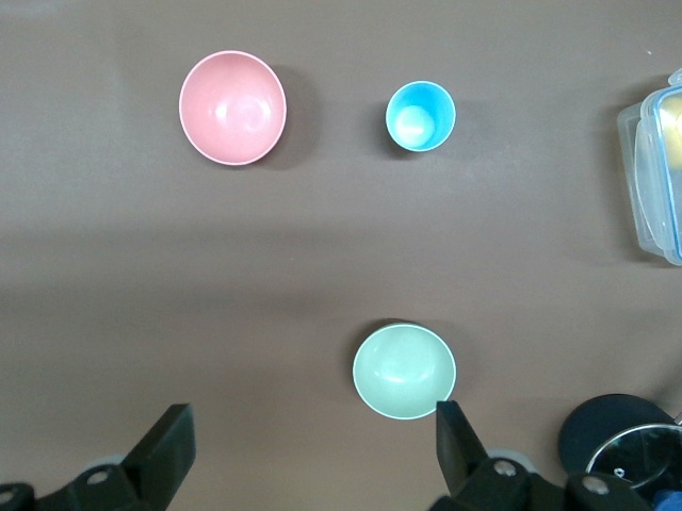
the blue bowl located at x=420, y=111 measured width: 8.3 cm
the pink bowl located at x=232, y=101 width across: 13.4 cm
